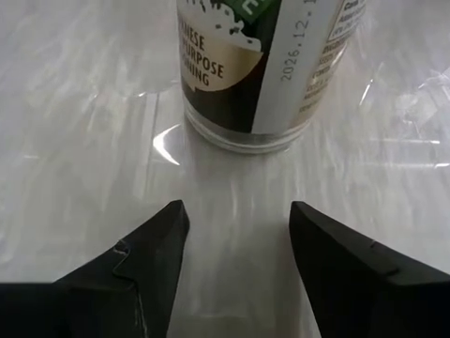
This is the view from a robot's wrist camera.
wrist-cam vertical offset from the tool axis to the jar at x=267, y=69	0.052 m up
lateral move to align with the jar at x=267, y=69	0.005 m to the right
